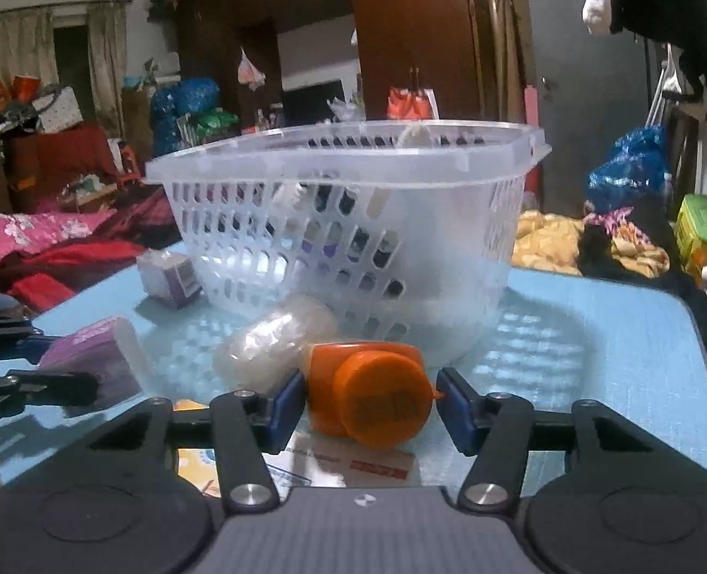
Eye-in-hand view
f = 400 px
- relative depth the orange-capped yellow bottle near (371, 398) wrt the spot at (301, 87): -291.0 cm
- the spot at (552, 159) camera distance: 232.8 cm
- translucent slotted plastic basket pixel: (355, 224)
